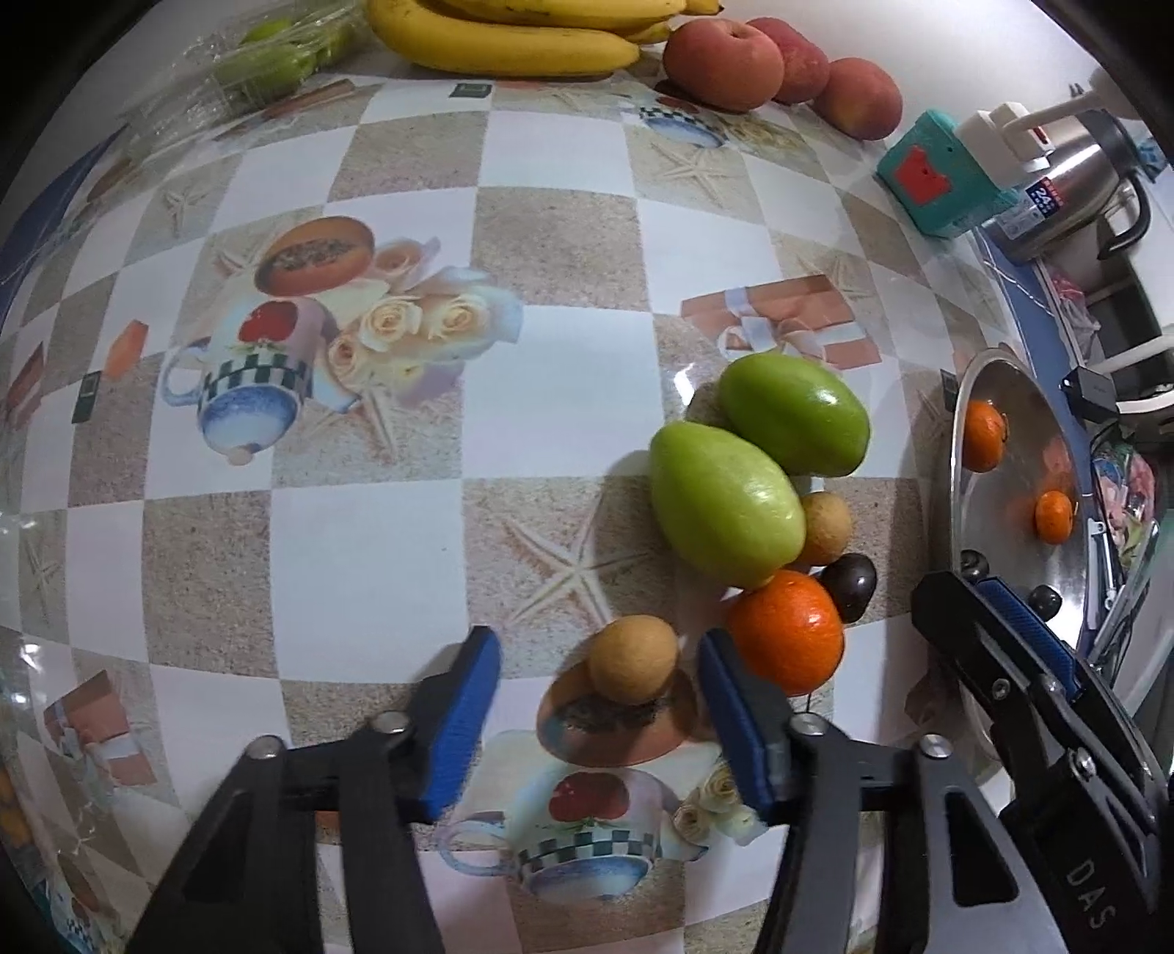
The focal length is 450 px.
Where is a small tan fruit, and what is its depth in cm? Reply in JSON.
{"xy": [633, 650], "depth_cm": 11.6}
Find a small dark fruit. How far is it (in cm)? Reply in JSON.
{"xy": [850, 581], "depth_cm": 13.4}
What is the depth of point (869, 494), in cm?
16.7
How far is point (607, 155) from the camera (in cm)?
15.8
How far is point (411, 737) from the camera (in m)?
0.069
